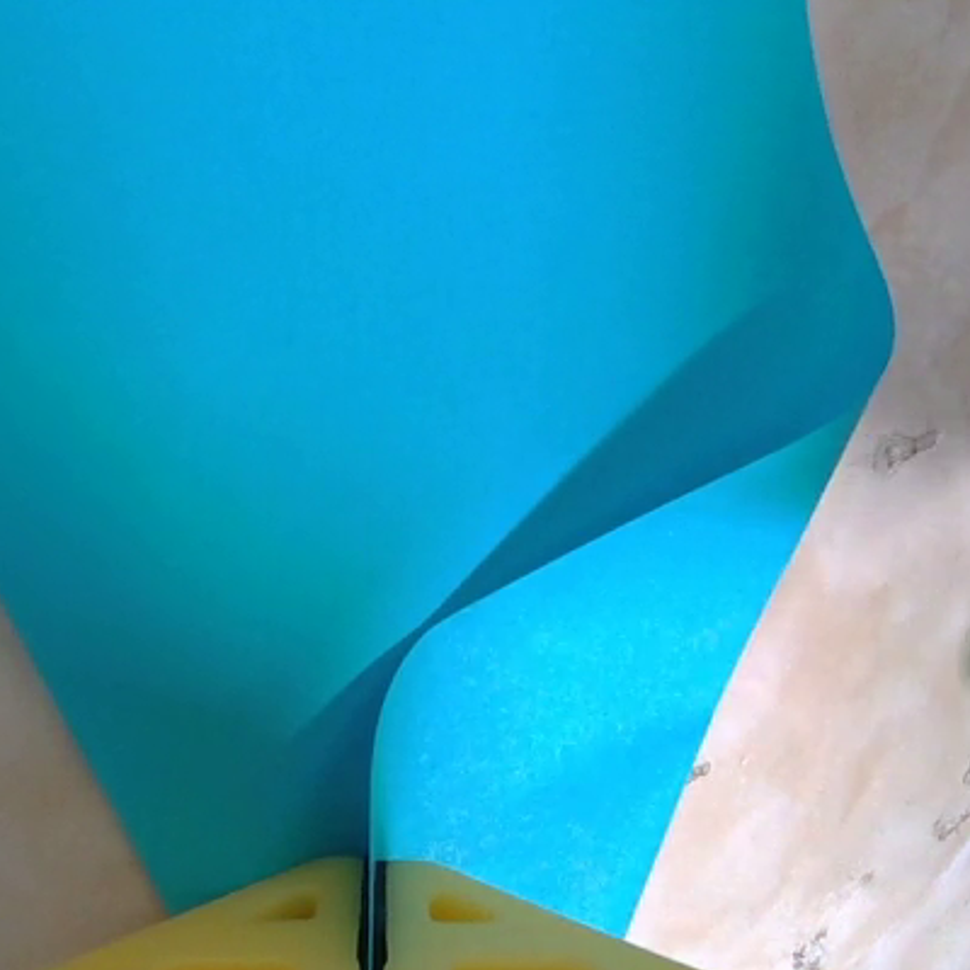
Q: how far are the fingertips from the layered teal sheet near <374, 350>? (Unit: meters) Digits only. 0.054
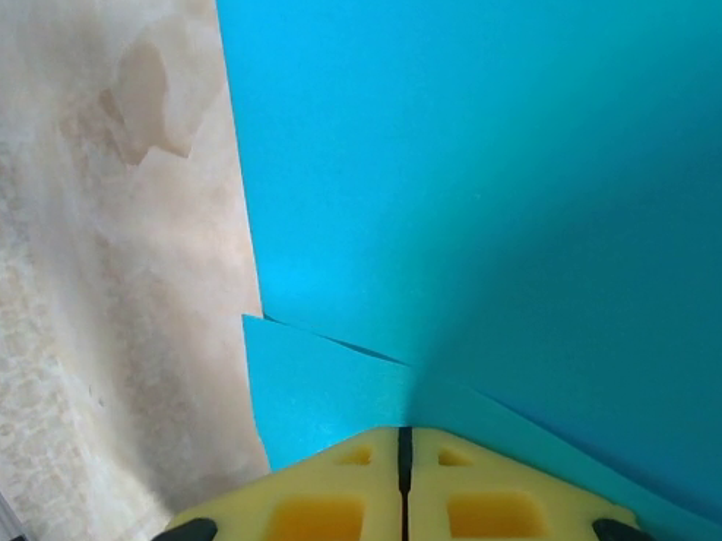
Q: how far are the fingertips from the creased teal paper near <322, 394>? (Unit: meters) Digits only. 0.025
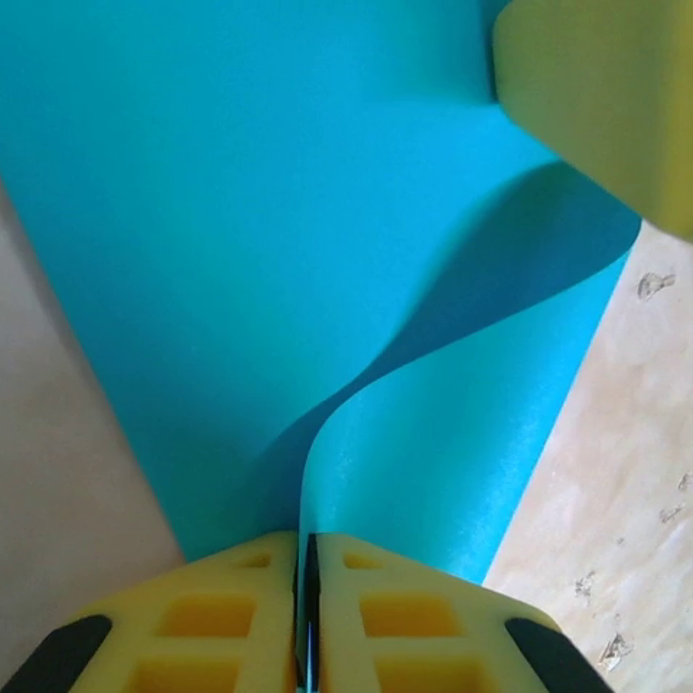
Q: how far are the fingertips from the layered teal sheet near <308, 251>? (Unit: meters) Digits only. 0.050
